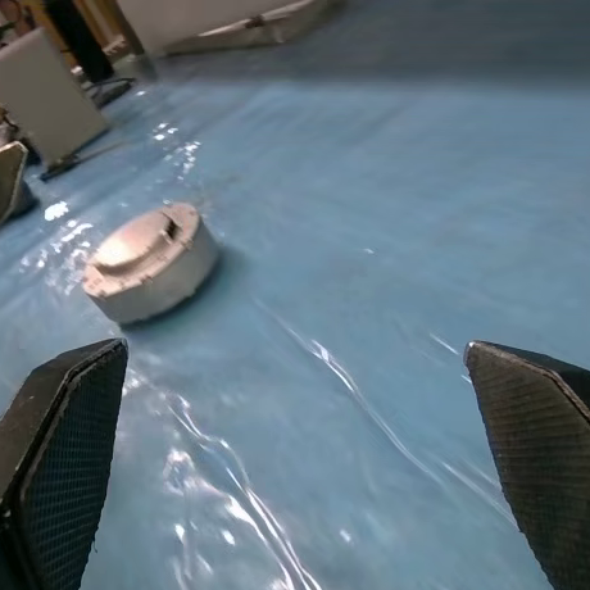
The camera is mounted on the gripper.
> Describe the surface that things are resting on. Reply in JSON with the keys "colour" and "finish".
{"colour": "blue", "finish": "shiny and wrinkled"}
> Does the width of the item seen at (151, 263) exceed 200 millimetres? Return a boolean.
false
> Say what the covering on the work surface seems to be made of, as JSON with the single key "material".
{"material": "plastic sheeting"}
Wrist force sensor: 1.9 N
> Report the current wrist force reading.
1.9 N
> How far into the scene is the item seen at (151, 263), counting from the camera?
317 millimetres
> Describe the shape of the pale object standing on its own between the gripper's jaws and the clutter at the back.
It is a short, round cylinder with a raised disc on top.
